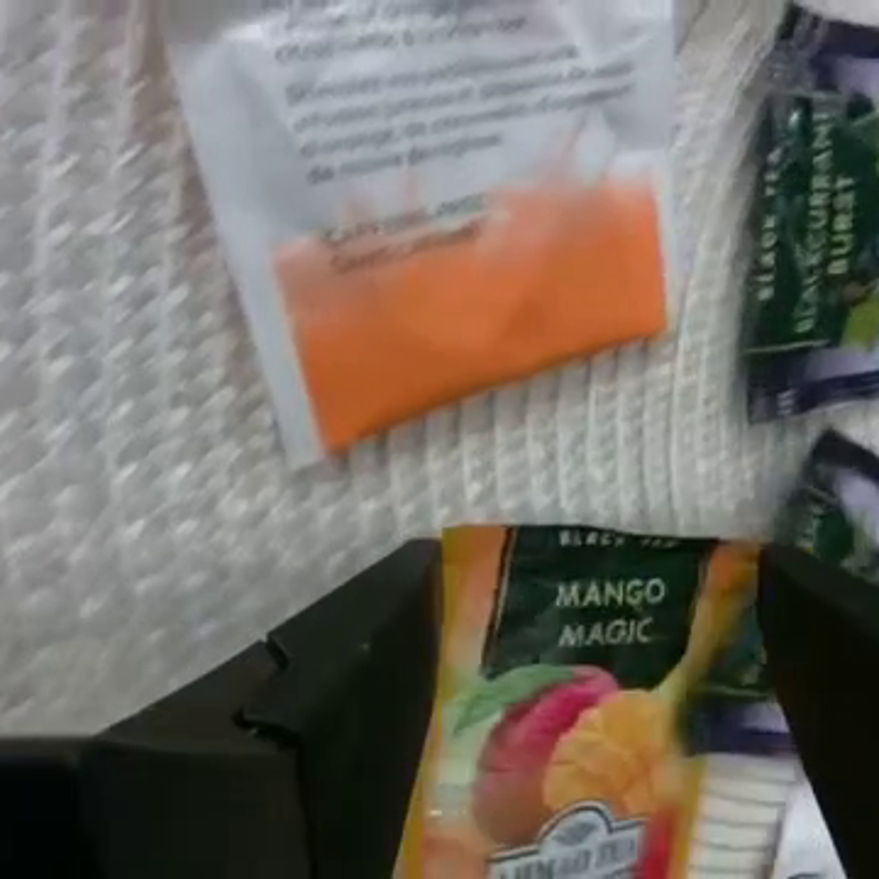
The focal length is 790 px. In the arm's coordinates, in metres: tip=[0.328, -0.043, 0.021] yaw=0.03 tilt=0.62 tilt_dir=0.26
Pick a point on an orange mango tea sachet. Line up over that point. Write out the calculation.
Orange mango tea sachet: at (577, 711)
Where the gripper would land: (570, 561)
Gap right in the image: about 0.002 m
Gap up in the image: about -0.027 m
Image right, in the arm's axes = (cos(yaw), sin(yaw)) = (cos(0.03), sin(0.03)) = (1.000, 0.030)
Image up, in the arm's axes = (-sin(yaw), cos(yaw)) = (-0.030, 1.000)
Move = gap right * image right + gap up * image up = 0.002 * (1.000, 0.030) + (-0.027) * (-0.030, 1.000) = (0.003, -0.027) m
Target = tip + move = (0.328, -0.043) + (0.003, -0.027) = (0.331, -0.070) m
Distance to move = sqrt(0.003^2 + (-0.027)^2) = 0.027 m
Lined up before the move (within 0.02 m)? 0.027 >= 0.02, so no
